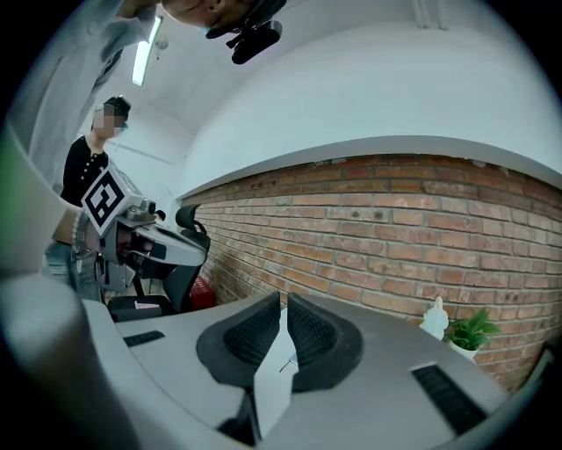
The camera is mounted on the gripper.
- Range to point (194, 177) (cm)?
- Depth: 157.6 cm.
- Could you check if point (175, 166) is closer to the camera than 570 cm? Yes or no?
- Yes
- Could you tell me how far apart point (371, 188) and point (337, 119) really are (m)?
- It comes to 0.318 m.
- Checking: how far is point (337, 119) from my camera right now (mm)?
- About 439 mm from the camera.
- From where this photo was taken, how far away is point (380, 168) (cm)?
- Looks like 45.2 cm.
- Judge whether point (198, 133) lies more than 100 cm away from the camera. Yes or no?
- Yes
